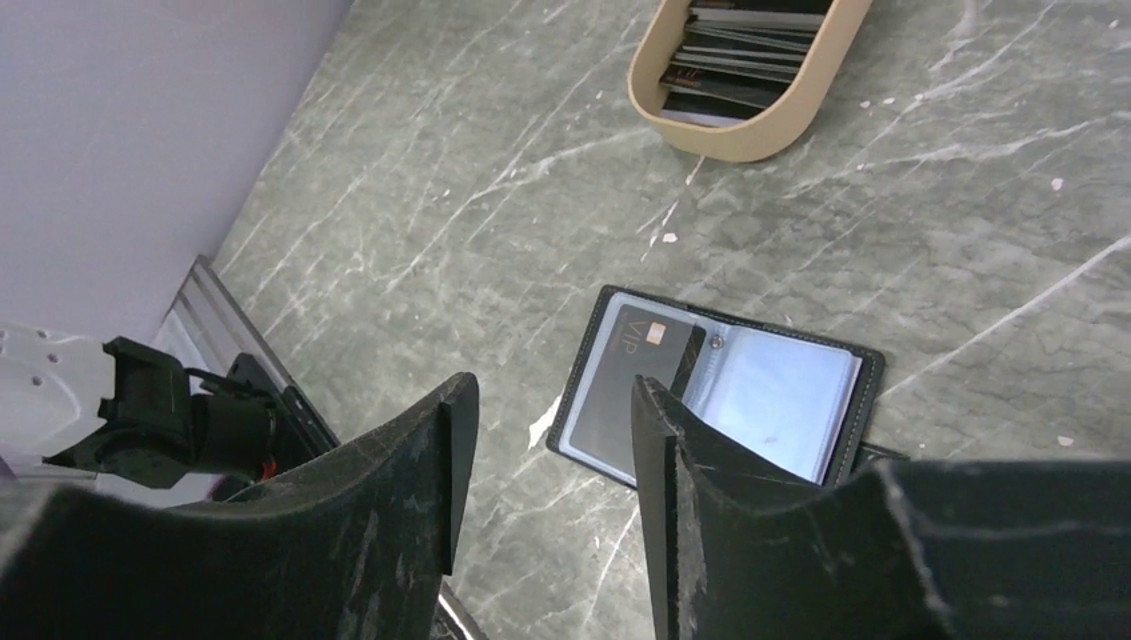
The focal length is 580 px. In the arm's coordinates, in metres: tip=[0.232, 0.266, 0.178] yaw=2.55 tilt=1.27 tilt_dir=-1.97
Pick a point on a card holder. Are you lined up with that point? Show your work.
Card holder: pixel (751, 370)
Where the gripper would land, going straight down: (747, 455)
Error right in the picture ≈ 0.010 m
Error up in the picture ≈ 0.039 m
Picture right, in the arm's axes = (cos(yaw), sin(yaw)) = (cos(2.55), sin(2.55)) = (-0.830, 0.558)
Picture up, in the arm's axes = (-sin(yaw), cos(yaw)) = (-0.558, -0.830)
Move = error right · picture right + error up · picture up = 0.010 · (-0.830, 0.558) + 0.039 · (-0.558, -0.830) = (-0.030, -0.027) m
Target = tip + move = (0.232, 0.266) + (-0.030, -0.027) = (0.202, 0.239) m
Distance to move = √((-0.030)² + (-0.027)²) = 0.040 m
Lined up (within 0.02 m)? 0.040 ≥ 0.02, so no
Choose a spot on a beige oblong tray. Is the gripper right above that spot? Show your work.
Beige oblong tray: pixel (743, 143)
Where the gripper would land, going straight down: (747, 455)
Error right in the picture ≈ 0.023 m
Error up in the picture ≈ 0.155 m
Picture right, in the arm's axes = (cos(yaw), sin(yaw)) = (cos(2.55), sin(2.55)) = (-0.830, 0.558)
Picture up, in the arm's axes = (-sin(yaw), cos(yaw)) = (-0.558, -0.830)
Move = error right · picture right + error up · picture up = 0.023 · (-0.830, 0.558) + 0.155 · (-0.558, -0.830) = (-0.106, -0.116) m
Target = tip + move = (0.232, 0.266) + (-0.106, -0.116) = (0.126, 0.150) m
Distance to move = √((-0.106)² + (-0.116)²) = 0.157 m
Lined up (within 0.02 m)? 0.157 ≥ 0.02, so no
